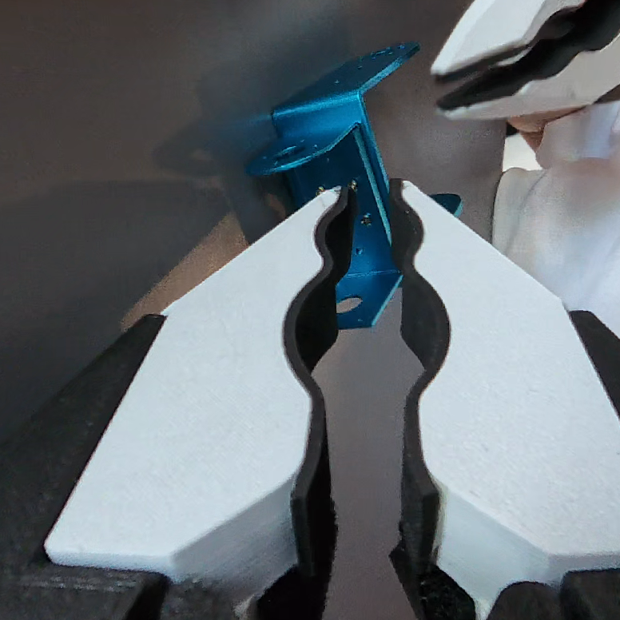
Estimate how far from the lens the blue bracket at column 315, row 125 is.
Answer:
16 centimetres
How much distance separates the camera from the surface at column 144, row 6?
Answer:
13 centimetres
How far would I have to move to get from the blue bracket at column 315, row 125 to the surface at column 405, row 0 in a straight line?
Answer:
13 centimetres
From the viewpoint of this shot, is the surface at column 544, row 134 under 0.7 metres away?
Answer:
Yes
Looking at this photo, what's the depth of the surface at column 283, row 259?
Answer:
11 centimetres
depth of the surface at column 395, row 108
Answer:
23 centimetres
